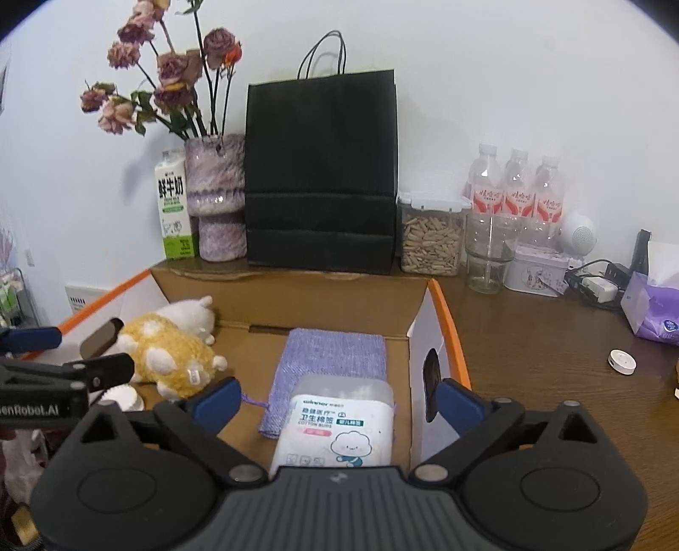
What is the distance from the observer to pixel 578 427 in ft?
0.222

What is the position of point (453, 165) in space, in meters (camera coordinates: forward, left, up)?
(0.504, -0.204, 0.255)

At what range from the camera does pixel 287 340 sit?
311 millimetres

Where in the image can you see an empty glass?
(488,263)

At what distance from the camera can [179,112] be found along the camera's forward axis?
0.454 m

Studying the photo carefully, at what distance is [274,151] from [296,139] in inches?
1.68

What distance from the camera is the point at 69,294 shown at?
92.6cm

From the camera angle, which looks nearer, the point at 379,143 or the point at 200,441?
the point at 200,441

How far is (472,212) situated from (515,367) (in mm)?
271

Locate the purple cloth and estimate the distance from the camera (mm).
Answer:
[335, 360], 283 mm

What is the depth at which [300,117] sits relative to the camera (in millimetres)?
430

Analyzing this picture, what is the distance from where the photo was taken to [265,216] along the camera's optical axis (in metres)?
0.511

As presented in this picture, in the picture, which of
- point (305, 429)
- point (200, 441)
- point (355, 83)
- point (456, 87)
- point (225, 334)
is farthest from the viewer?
point (456, 87)

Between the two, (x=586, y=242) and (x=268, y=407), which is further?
(x=586, y=242)

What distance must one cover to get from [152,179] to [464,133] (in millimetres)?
714

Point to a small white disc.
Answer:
(622, 361)

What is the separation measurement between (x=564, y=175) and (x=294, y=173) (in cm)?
50.1

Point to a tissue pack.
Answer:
(654, 314)

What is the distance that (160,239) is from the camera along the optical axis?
71.5 centimetres

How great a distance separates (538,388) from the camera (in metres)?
0.249

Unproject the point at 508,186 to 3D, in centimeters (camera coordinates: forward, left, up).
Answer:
(46.3, -29.1, 20.8)
